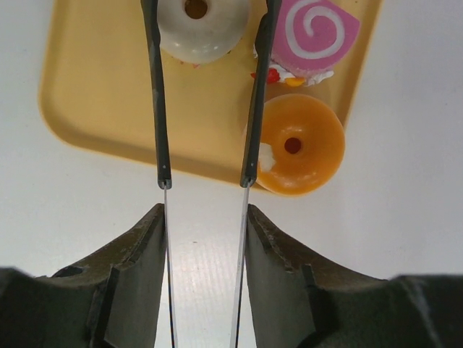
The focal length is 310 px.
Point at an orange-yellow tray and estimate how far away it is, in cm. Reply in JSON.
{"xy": [95, 94], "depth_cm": 22.9}
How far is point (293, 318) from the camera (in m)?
0.064
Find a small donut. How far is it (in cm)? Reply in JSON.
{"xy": [201, 25], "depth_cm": 19.6}
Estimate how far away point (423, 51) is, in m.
0.241
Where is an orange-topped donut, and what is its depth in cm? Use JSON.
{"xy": [302, 138], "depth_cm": 21.1}
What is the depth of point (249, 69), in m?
0.233
